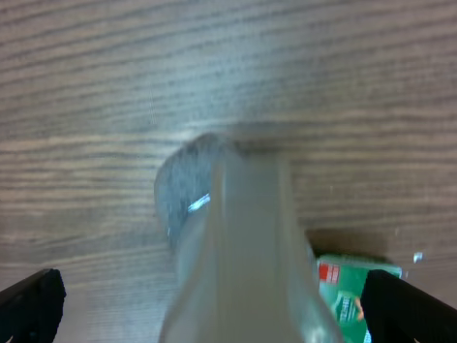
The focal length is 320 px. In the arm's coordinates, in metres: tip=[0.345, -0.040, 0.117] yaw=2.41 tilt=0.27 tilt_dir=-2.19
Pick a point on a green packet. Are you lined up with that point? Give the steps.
Green packet: pixel (343, 269)
Spot straight below the gripper: (214, 196)
Error right in the image ≈ 0.081 m
Error up in the image ≈ -0.040 m
Image right, in the arm's axes = (cos(yaw), sin(yaw)) = (cos(2.41), sin(2.41)) = (-0.744, 0.668)
Image up, in the arm's axes = (-sin(yaw), cos(yaw)) = (-0.668, -0.744)
Move = error right × image right + error up × image up = 0.081 × (-0.744, 0.668) + (-0.040) × (-0.668, -0.744) = (-0.034, 0.084) m
Goal = tip + move = (0.345, -0.040) + (-0.034, 0.084) = (0.311, 0.044) m
Length of the move = √((-0.034)² + 0.084²) = 0.091 m
Lined up (within 0.02 m)? 0.091 ≥ 0.02, so no
